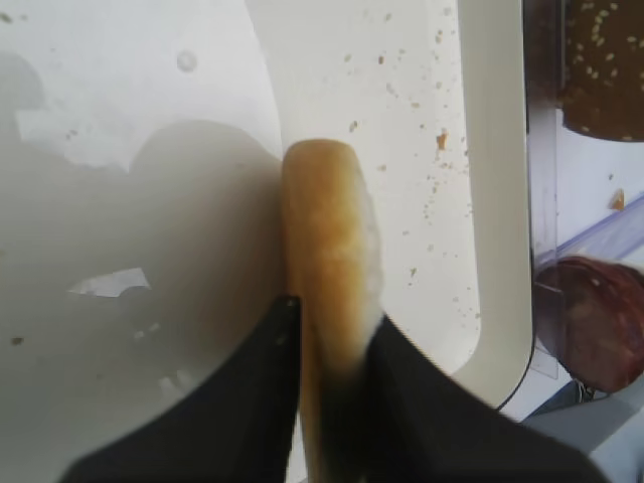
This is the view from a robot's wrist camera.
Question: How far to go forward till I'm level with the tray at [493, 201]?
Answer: About 10.5 cm

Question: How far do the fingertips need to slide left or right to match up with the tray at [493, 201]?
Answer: Right 7.6 cm

